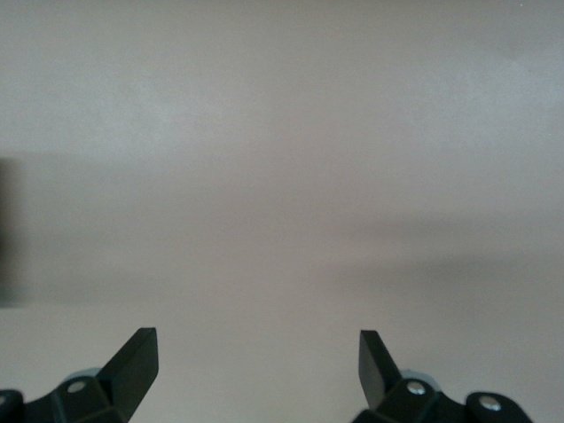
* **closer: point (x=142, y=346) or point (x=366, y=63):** point (x=142, y=346)
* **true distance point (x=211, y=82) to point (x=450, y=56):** 35.8 centimeters
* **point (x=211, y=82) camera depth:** 51.8 centimeters
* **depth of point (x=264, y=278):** 56.4 centimeters
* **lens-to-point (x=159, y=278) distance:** 56.8 centimeters
